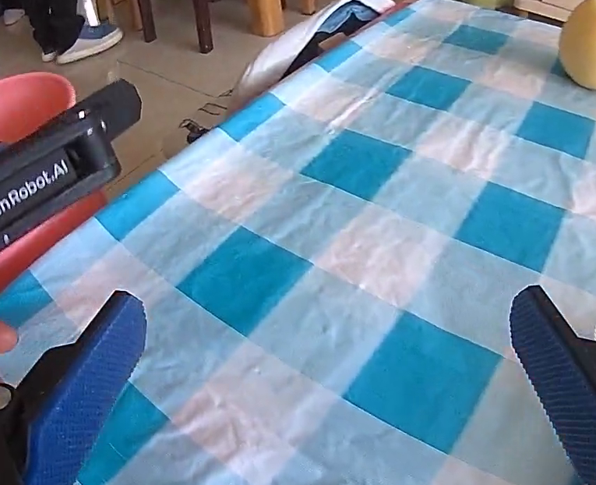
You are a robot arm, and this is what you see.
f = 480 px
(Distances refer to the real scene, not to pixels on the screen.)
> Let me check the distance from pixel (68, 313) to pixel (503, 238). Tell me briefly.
~25.6 cm
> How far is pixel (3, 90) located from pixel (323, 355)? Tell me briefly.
Somewhere around 38.9 cm.
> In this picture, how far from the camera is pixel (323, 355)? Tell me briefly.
Roughly 22.9 cm from the viewpoint.
